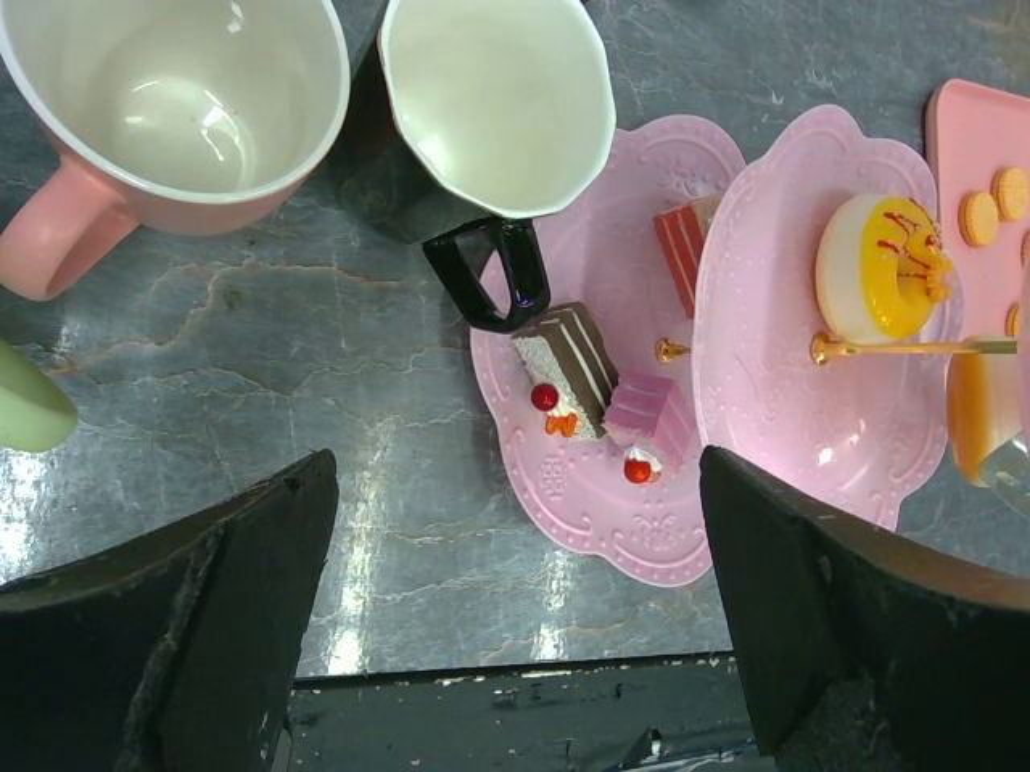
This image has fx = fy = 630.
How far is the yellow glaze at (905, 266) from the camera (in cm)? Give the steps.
Physical size ≈ 5.9 cm
Endpoints: (905, 198), (905, 336)
Apparent size = 336 − 198 = 138 px
Depth = focal length × physical size ÷ apparent size = 630 × 5.9 ÷ 138 = 26.9 cm
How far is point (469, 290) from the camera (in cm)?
25.8
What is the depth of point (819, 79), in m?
0.446
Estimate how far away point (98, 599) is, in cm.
6.9
